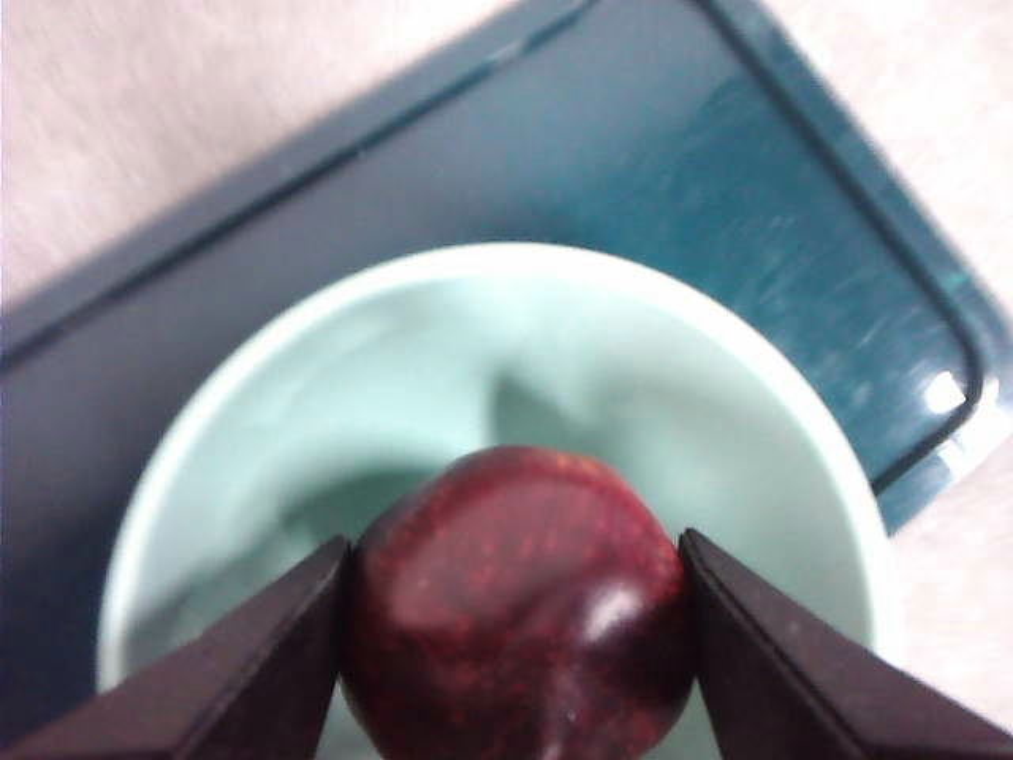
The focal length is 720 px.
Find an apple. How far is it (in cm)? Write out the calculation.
Location: (518, 597)
Endpoints: (347, 603), (687, 603)
Apparent size = 687 - 347 = 340 px
Physical size ~ 5.1 cm
Depth = focal length * physical size / apparent size = 720 * 5.1 / 340 = 10.8 cm
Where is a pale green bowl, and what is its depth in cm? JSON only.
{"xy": [434, 357], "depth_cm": 14.4}
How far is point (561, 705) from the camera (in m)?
0.10
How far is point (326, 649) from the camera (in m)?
0.10
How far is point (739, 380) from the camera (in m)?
0.13
